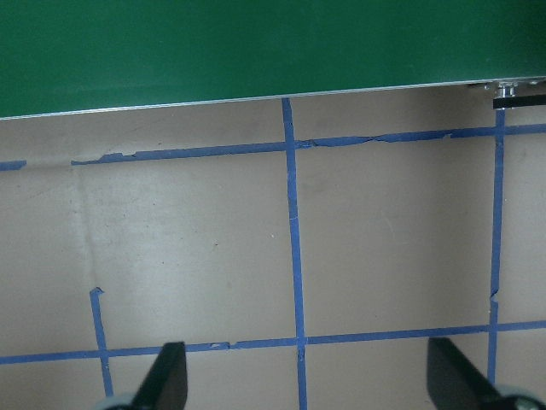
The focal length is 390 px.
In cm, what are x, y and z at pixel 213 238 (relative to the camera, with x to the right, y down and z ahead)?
(-7.5, 4.1, 47.4)

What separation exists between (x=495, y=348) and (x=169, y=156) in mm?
472

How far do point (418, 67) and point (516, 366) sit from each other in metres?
0.41

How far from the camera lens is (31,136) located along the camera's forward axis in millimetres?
450

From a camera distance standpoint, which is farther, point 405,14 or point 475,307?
point 475,307

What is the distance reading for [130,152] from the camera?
455 mm

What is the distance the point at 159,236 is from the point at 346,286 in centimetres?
23.5

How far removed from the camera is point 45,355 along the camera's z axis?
49.9cm

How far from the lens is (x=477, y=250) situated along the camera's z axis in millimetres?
480

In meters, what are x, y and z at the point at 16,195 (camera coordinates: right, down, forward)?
(-0.306, -0.011, 0.462)

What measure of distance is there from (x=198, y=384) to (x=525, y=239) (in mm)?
446

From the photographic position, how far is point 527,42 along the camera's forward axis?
0.37 meters

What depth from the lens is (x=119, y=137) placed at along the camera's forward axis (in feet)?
1.48

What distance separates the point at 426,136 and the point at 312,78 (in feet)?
0.55

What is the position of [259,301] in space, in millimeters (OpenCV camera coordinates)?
(-21, 121, 489)

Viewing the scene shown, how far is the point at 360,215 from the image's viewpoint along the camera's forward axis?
47.1cm

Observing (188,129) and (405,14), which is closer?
(405,14)

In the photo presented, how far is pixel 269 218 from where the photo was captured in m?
0.47

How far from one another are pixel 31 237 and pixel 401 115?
460 millimetres

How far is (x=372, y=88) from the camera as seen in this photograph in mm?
374
